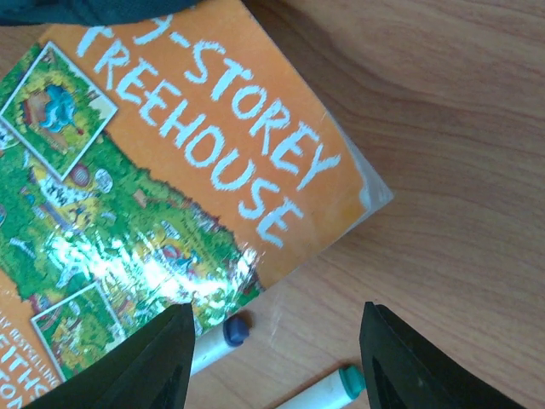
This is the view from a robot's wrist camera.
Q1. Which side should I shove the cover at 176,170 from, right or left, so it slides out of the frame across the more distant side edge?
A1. Left

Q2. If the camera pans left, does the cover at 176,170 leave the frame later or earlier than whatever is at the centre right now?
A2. Later

